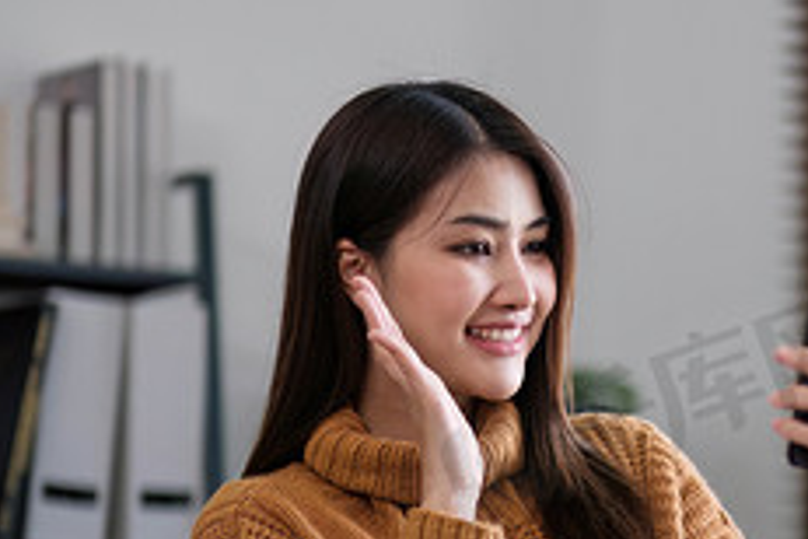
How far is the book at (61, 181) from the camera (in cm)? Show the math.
Endpoints: (38, 82), (35, 240)
Physical size ≈ 22.6 cm
Apparent size = √((38 − 35)² + (240 − 82)²) = 158 px
Focal length ≈ 2210 px
Distance = focal length × physical size ÷ apparent size = 2210 × 22.6 ÷ 158 = 316.1 cm
